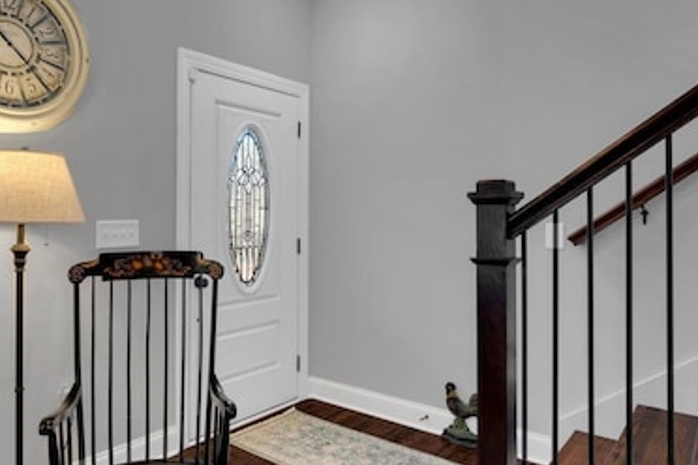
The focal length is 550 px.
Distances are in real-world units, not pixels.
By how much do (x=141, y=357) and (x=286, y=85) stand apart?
181 cm

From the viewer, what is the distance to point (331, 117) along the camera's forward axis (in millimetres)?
3514

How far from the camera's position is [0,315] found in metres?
2.04

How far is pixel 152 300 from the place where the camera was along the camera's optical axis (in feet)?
8.52

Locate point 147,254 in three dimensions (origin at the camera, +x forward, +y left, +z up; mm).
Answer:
(2063, 784, -82)

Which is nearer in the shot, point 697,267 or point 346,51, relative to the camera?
point 697,267

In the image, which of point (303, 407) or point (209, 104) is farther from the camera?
point (303, 407)

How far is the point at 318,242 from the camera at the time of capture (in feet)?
11.8

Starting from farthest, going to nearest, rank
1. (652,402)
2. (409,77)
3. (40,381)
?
(409,77)
(652,402)
(40,381)

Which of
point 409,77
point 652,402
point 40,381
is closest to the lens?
point 40,381

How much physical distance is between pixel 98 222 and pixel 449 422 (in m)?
2.14

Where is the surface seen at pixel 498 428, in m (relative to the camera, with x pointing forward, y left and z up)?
(1.57, -0.39, -0.52)

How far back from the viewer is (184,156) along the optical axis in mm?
2726

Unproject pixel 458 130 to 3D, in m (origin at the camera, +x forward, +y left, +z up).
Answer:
(3.07, -0.58, 0.56)

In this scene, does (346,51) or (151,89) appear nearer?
(151,89)

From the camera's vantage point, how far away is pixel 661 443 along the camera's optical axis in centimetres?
207

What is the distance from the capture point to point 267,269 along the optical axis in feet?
10.9

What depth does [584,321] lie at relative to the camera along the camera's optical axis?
9.22 feet

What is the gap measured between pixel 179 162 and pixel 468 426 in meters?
2.10

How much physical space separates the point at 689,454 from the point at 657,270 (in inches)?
32.4

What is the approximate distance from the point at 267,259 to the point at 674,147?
2.11 m

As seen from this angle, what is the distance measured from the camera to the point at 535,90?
284 cm

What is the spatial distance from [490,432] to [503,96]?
1885 millimetres
